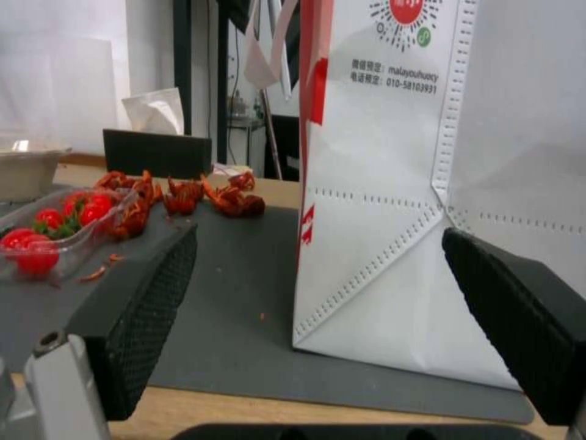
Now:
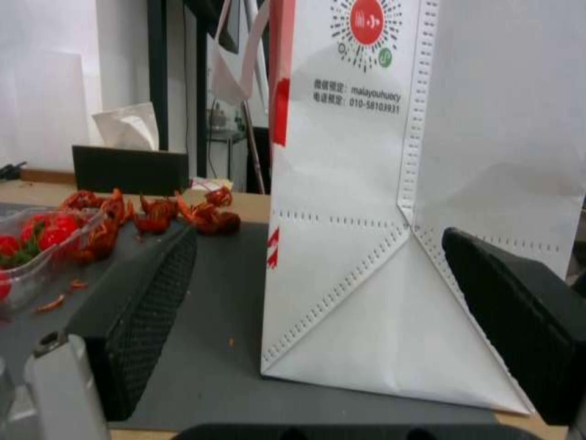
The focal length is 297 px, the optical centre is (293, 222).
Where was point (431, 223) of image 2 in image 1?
[466, 204]
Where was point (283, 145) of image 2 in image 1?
[320, 124]
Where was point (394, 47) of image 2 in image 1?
[433, 26]
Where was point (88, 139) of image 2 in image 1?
[117, 123]
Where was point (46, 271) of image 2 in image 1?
[88, 244]
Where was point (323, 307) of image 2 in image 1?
[355, 284]
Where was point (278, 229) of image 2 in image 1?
[313, 206]
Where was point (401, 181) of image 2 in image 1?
[437, 161]
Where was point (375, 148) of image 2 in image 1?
[411, 128]
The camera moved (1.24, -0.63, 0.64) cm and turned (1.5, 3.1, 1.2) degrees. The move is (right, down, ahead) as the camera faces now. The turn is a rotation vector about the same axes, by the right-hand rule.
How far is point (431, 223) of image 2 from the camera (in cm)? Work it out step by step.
In image 1: (466, 204)
Lens distortion: small
Corrected for the turn = (466, 204) rotated by (-1.5, -3.1, -1.2) degrees = (445, 209)
Parallax in x = 445 - 431 = 14 px
Pixels from centre = 445 - 293 = 152 px
Depth = (focal length · move right - pixels from centre · move ahead) / parallax = (297 · 1.24 - 152 · 0.64) / 14 = (368.28 - 97.28) / 14 = 271 / 14 = 19.4 cm
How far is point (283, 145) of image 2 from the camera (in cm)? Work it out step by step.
In image 1: (320, 124)
Lens distortion: small, but non-square pixels can throw off triangulation
Depth ≈ 18.9 cm
